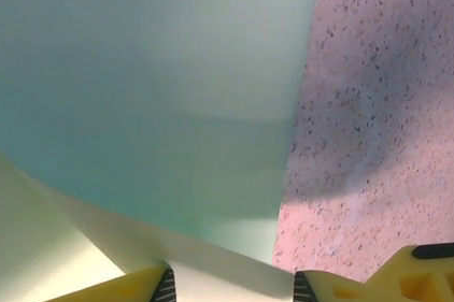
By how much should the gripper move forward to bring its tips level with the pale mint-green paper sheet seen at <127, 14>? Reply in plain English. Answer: The forward distance from the fingertips along the approach axis to the pale mint-green paper sheet seen at <127, 14> is 2.3 centimeters.
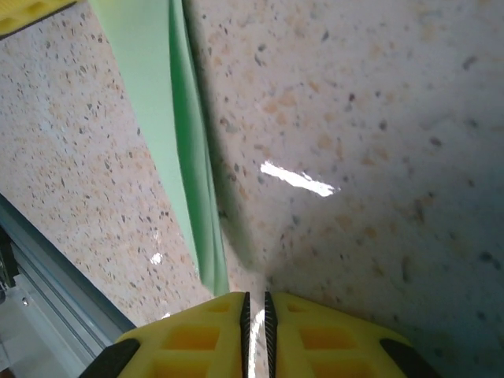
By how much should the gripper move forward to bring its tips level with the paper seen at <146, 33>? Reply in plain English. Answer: The forward distance from the fingertips along the approach axis to the paper seen at <146, 33> is 3.7 centimeters.
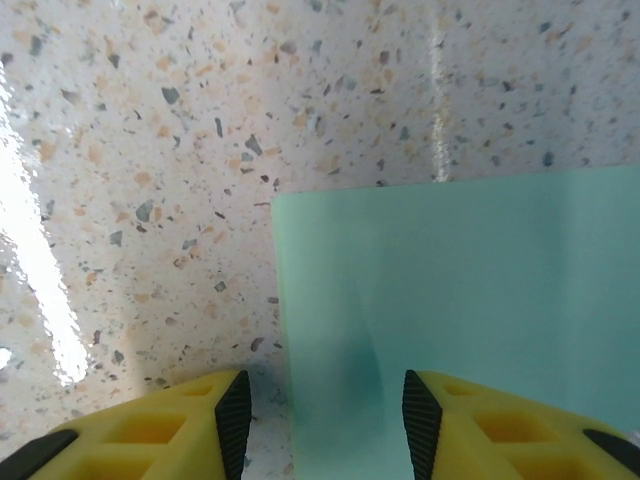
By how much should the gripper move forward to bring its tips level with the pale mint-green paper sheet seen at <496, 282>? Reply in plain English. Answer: The forward distance from the fingertips along the approach axis to the pale mint-green paper sheet seen at <496, 282> is 2.3 centimeters.
